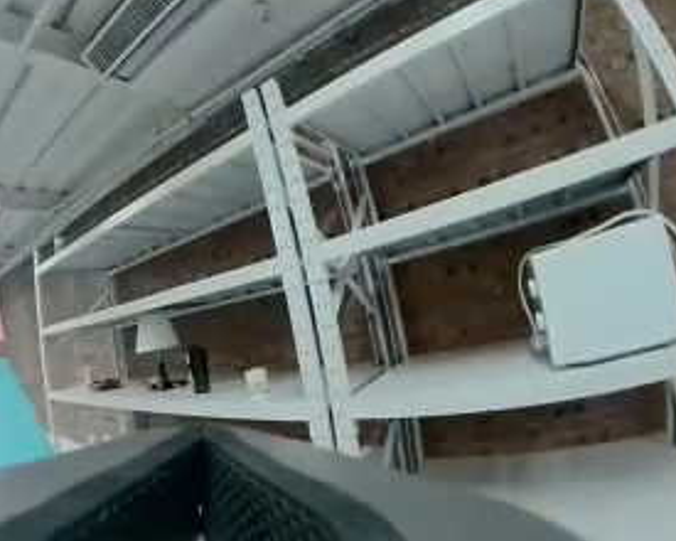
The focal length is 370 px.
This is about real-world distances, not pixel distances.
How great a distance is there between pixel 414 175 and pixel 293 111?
703mm

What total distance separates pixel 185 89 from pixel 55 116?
3.783 feet

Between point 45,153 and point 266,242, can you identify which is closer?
point 266,242

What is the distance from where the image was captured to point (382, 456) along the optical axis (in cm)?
152.0

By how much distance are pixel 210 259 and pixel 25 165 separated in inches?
83.56

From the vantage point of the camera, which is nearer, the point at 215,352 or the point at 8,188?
the point at 215,352

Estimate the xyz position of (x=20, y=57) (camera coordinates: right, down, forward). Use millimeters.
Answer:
(-1414, -1038, 1145)

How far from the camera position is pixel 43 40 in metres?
1.228

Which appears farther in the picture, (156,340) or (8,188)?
(8,188)

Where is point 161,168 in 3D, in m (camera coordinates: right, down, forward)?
(-1.223, -0.739, 2.362)

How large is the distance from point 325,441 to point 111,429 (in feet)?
7.803

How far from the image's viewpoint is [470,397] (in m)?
0.882

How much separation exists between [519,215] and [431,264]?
39.1 cm

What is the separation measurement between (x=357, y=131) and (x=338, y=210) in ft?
1.465

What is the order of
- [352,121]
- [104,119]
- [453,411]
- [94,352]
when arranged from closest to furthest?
[453,411] → [352,121] → [104,119] → [94,352]

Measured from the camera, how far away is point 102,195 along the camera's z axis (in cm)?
247.0

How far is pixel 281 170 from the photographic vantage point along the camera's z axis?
43.84 inches

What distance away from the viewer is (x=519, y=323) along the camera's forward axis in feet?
4.772

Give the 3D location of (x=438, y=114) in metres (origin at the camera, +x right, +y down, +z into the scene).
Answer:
(0.405, -0.577, 1.406)

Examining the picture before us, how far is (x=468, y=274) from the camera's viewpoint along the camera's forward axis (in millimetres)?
1530

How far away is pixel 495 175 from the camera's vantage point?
1.474 meters

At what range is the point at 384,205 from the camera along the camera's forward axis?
5.472ft

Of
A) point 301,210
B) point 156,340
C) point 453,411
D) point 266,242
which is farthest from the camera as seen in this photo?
point 266,242
